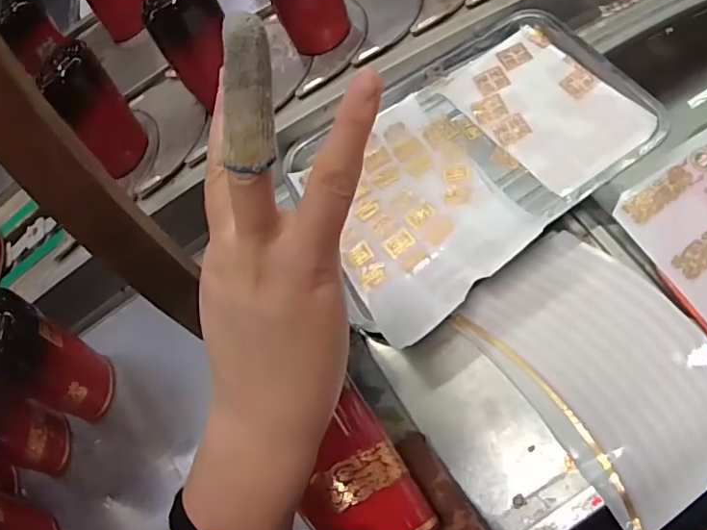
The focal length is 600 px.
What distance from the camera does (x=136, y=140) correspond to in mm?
683

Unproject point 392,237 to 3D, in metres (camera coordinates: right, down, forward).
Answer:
(0.036, -0.026, 0.552)

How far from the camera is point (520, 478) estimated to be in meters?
0.42

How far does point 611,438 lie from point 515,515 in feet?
0.31

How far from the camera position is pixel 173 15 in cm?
57.8

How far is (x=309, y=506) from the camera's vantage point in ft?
1.15

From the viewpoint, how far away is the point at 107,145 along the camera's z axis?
66.3cm

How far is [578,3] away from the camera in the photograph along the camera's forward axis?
665 millimetres

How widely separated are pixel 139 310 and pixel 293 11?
0.38 m

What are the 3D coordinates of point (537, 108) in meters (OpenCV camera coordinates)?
(0.180, -0.155, 0.552)

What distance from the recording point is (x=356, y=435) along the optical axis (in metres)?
0.37

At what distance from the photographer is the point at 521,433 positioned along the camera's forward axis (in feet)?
1.43

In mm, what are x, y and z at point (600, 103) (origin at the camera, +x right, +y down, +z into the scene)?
(233, -154, 515)

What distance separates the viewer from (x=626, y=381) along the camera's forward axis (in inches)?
16.41

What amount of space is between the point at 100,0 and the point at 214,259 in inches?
29.37
